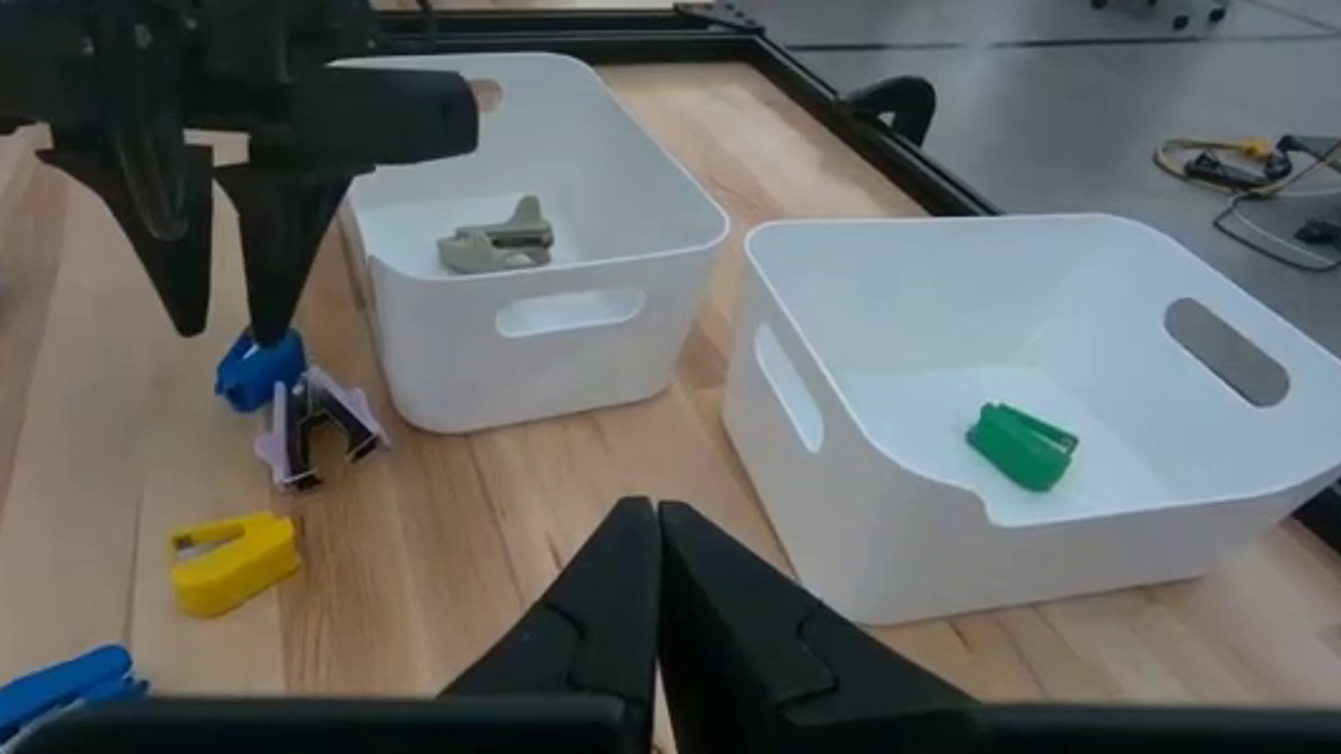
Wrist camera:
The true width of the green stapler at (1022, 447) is 27 millimeters.
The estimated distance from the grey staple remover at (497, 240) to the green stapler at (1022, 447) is 249 millimeters.
